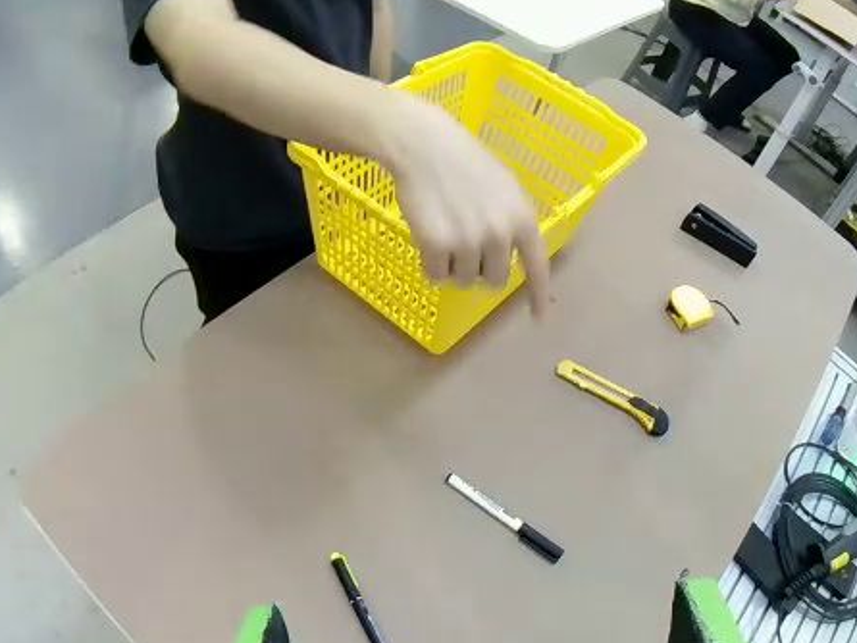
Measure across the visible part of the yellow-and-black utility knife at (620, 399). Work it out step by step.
Real size ≈ 14.6 cm
Endpoints: (562, 361), (667, 429)
Size in the image = √((667 − 562)² + (429 − 361)²) = 125 px
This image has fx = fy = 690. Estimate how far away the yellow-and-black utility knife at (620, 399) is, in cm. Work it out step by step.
Depth = focal length × real size ÷ size in the image = 690 × 14.6 ÷ 125 = 80.6 cm
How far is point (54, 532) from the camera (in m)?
0.571
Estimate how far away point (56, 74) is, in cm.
222.1
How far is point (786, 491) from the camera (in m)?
0.967
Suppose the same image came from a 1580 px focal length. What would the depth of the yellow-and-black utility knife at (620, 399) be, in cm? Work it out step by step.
Depth = focal length × real size ÷ size in the image = 1580 × 14.6 ÷ 125 = 184.5 cm
